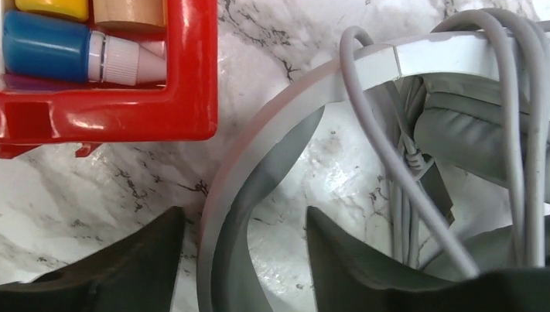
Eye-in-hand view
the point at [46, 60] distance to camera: 105 millimetres.
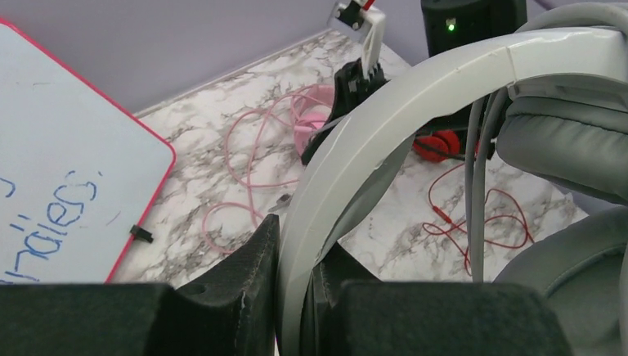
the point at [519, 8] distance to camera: 251 millimetres.
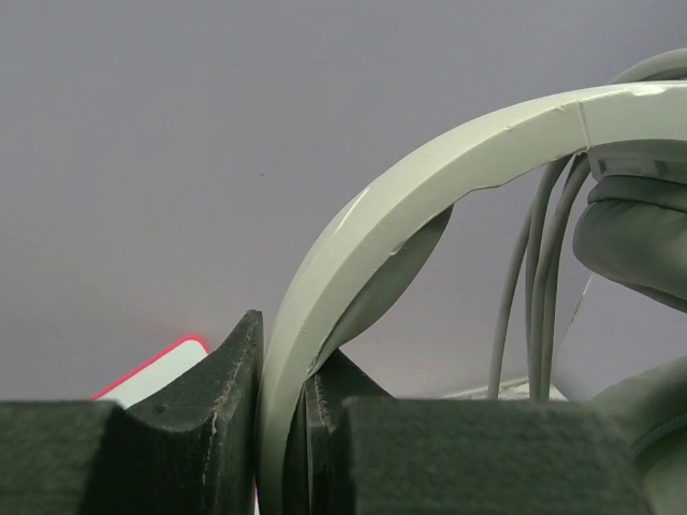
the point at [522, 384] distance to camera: 992 millimetres.
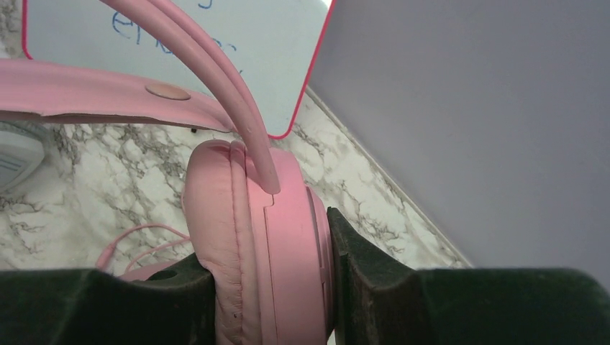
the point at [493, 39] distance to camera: 384 millimetres.
